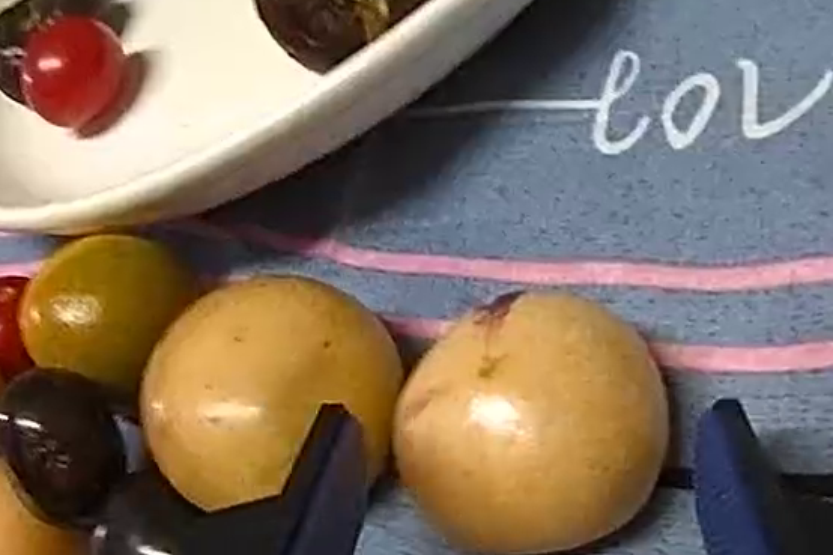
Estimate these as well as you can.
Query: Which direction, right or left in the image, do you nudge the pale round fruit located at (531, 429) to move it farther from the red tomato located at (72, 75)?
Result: right
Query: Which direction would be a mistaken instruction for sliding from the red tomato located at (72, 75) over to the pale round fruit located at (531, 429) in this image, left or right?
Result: left
